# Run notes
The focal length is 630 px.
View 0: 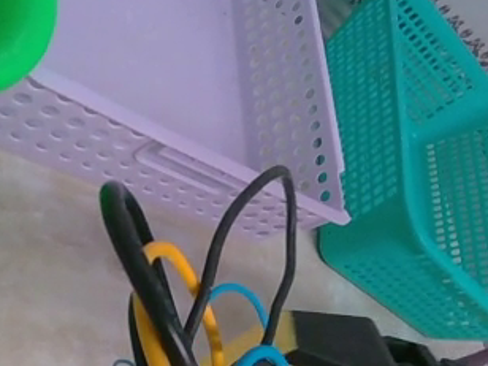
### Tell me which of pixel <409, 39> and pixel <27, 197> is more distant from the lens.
pixel <409, 39>

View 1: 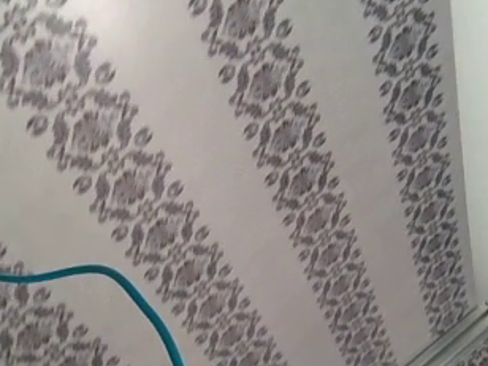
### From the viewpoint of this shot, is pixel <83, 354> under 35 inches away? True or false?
true

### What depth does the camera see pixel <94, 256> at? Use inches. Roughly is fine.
19 inches

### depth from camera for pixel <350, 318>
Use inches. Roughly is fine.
30 inches

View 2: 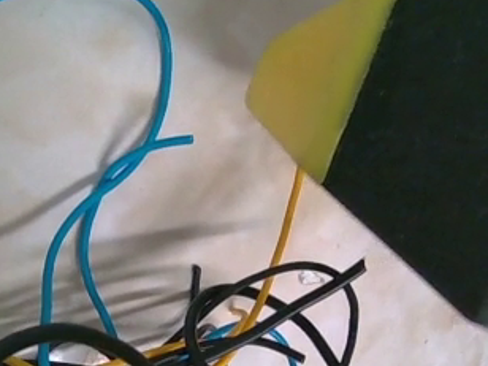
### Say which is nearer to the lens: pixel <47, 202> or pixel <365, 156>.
pixel <365, 156>

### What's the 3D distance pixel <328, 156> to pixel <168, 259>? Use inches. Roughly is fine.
2 inches

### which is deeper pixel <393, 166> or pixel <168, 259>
pixel <168, 259>

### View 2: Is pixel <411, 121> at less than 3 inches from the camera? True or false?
false

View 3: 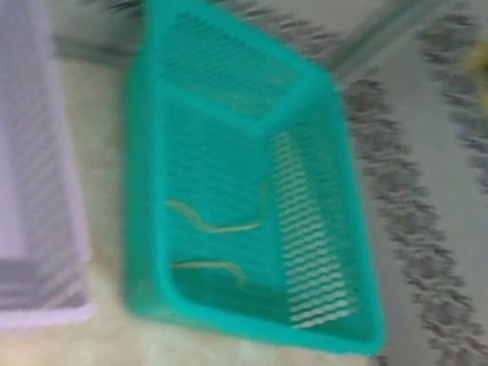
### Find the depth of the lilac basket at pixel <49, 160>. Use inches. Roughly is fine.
19 inches

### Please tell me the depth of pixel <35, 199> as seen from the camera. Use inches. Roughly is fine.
20 inches

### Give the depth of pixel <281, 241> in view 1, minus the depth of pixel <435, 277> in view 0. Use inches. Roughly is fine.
5 inches

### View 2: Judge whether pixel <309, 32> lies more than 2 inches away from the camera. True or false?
true

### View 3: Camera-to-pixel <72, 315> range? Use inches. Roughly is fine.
16 inches

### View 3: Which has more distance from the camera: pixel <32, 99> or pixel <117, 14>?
pixel <117, 14>

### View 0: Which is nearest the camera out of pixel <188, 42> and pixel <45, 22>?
pixel <45, 22>

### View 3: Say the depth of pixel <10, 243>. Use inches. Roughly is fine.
19 inches

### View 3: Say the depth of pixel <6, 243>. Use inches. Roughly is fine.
19 inches

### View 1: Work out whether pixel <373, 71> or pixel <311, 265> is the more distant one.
pixel <311, 265>

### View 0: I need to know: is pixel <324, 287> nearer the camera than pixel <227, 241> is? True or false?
false

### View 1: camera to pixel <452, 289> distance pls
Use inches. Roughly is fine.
34 inches

